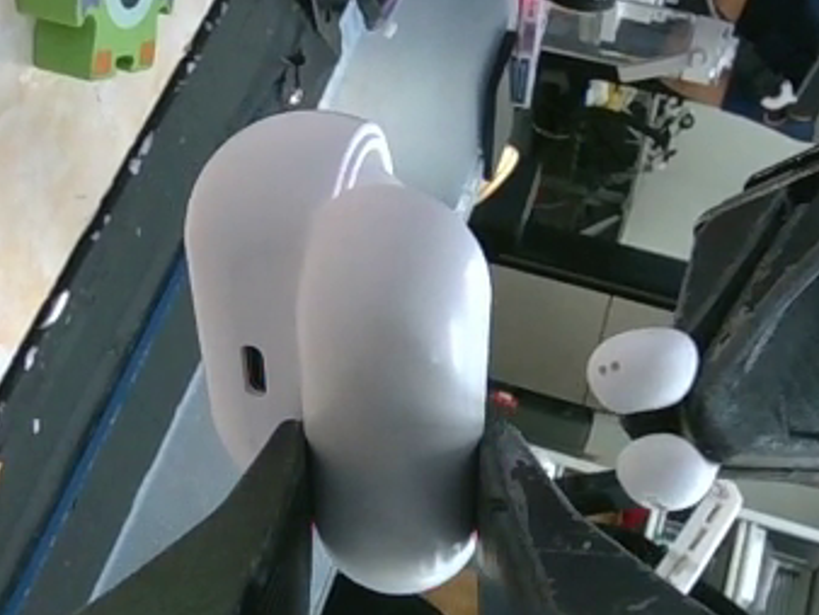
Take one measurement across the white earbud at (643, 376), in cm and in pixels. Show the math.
True size: about 1.4 cm
Endpoints: (637, 329), (649, 410)
Apparent size = sqrt((649 - 637)^2 + (410 - 329)^2) = 82 px
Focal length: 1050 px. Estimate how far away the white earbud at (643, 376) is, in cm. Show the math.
Distance from the camera = focal length * true size / apparent size = 1050 * 1.4 / 82 = 17.9 cm
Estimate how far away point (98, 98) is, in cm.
32.7
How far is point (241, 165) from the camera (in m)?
0.14
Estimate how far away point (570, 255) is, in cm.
506.8
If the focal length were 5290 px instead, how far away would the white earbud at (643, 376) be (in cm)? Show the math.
Distance from the camera = focal length * true size / apparent size = 5290 * 1.4 / 82 = 90.3 cm
